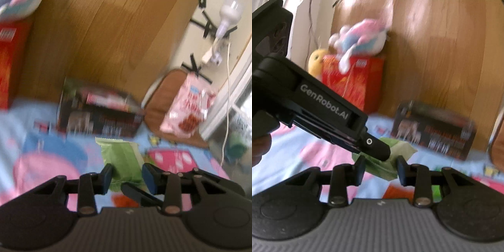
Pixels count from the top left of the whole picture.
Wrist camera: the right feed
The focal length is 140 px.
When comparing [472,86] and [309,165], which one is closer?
[309,165]

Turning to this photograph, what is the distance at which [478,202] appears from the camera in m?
0.05

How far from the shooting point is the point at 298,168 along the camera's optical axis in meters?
0.20

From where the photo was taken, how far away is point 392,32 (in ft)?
1.39

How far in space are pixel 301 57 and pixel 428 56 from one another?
62.5cm

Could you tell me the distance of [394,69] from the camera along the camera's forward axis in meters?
0.47

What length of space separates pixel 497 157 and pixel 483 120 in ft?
0.41

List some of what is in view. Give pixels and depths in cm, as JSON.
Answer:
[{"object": "orange-red packet", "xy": [396, 192], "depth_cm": 19.3}, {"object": "red gift bag", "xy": [353, 85], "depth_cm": 43.8}, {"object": "blue cartoon bedsheet", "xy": [293, 139], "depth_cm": 27.8}]

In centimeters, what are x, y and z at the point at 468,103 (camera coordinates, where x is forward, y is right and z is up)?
(36.6, 27.2, 6.7)

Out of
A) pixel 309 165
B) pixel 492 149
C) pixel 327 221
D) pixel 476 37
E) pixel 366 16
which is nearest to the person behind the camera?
pixel 327 221

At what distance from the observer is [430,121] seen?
302 mm

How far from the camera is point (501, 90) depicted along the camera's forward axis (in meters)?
0.29

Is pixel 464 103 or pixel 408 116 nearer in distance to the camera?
pixel 408 116

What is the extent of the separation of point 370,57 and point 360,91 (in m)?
0.11

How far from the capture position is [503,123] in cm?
31.2

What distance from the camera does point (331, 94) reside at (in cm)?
8.2

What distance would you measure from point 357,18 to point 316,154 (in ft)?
1.78

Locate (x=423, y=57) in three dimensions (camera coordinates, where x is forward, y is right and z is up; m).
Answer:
(0.399, 0.140, 0.212)
